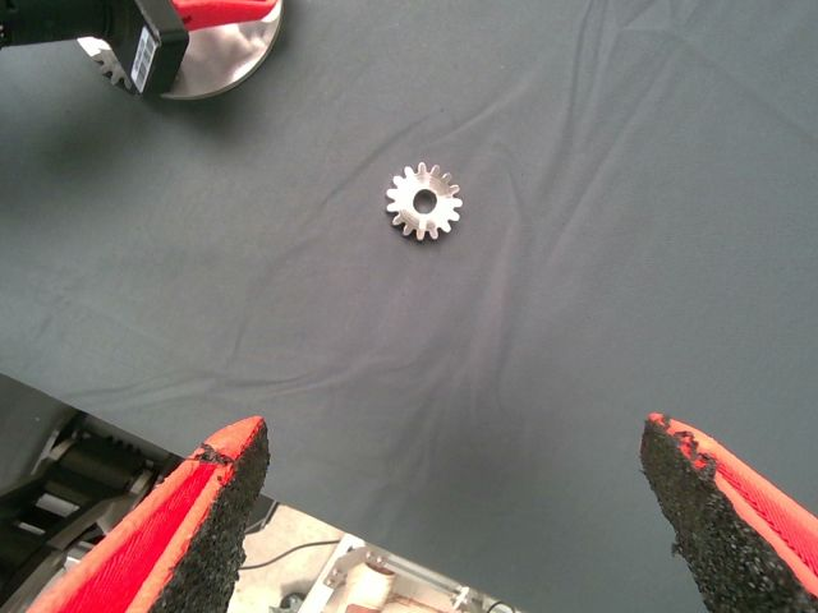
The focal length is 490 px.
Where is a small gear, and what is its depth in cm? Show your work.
Location: (430, 188)
Endpoints: (397, 175), (450, 228)
Size in the image = sqrt((450 - 397)^2 + (228 - 175)^2) = 75 px
Actual size ≈ 5.0 cm
Distance = focal length * actual size / size in the image = 490 * 5.0 / 75 = 32.7 cm
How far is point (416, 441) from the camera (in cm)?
37.3
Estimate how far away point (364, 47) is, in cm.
33.3
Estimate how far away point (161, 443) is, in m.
0.35
